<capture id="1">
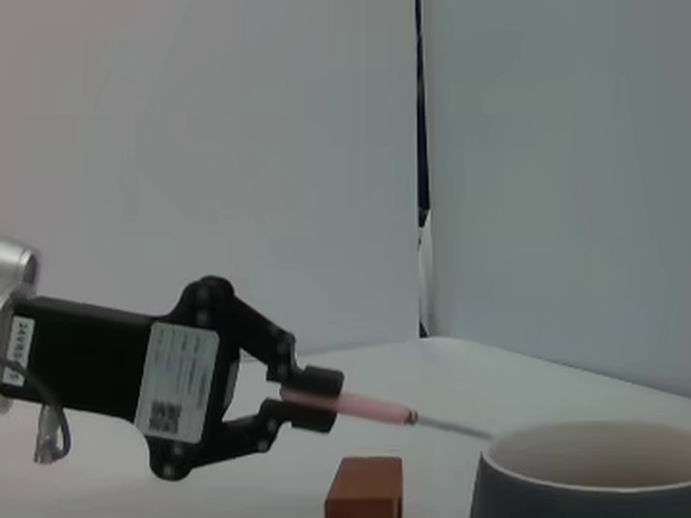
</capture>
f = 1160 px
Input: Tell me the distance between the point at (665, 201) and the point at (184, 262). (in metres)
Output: 0.370
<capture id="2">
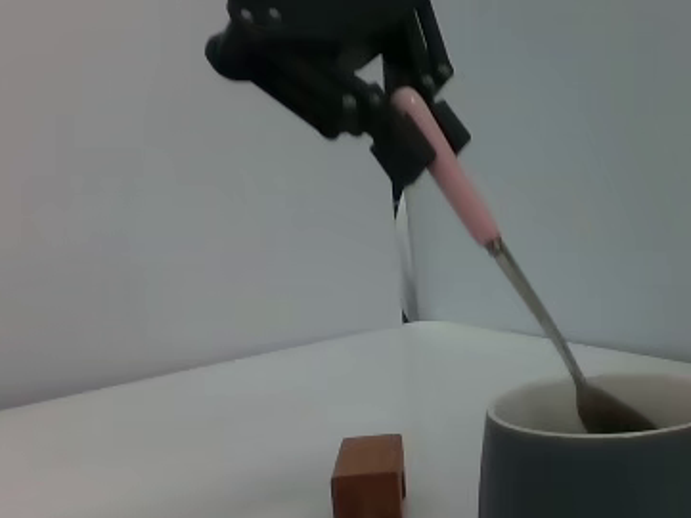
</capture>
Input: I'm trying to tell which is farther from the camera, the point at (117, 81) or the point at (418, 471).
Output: point at (117, 81)
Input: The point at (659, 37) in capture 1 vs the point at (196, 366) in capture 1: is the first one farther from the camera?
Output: yes
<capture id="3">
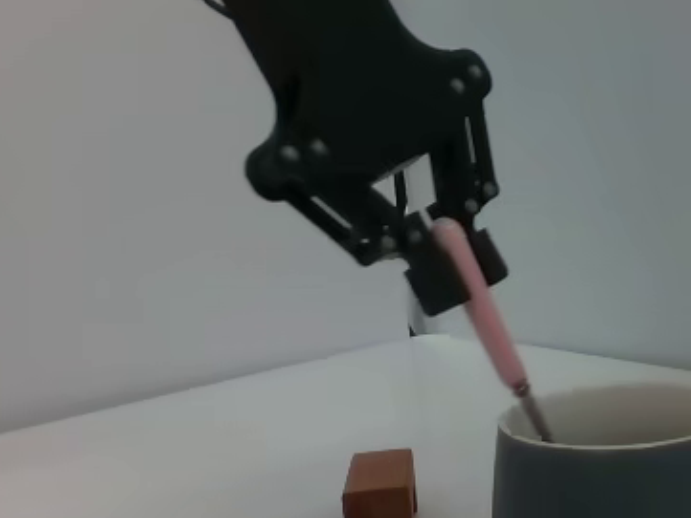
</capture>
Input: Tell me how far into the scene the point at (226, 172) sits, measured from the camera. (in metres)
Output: 0.932
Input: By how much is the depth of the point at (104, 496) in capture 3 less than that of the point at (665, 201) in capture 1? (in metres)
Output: 0.110
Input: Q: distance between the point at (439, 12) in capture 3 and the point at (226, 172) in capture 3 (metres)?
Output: 0.215
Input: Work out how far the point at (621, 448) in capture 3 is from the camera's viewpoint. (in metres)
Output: 0.312
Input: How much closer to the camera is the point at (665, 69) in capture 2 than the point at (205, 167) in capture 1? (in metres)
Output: 0.168
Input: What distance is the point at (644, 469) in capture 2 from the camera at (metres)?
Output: 0.313
